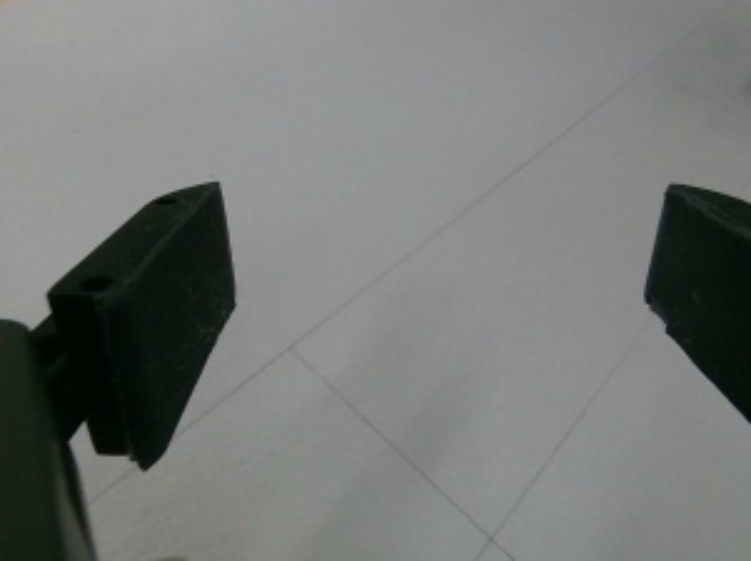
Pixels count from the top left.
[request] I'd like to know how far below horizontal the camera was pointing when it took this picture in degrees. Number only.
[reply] 52
